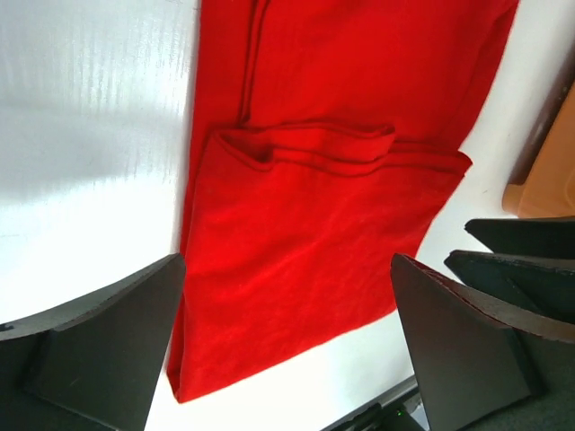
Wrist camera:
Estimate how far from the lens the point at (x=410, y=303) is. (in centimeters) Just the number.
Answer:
13
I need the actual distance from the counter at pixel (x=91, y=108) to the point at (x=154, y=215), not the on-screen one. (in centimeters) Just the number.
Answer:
6
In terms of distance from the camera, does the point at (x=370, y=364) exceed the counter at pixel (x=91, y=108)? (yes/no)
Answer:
Yes
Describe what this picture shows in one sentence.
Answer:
A piece of red fabric with a raised fold across it lies on a shiny white surface, with dark gripper fingers at the bottom corners and a brown object at the right edge.
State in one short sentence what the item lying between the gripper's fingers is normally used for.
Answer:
A cloth like this is normally used for wiping or covering things.
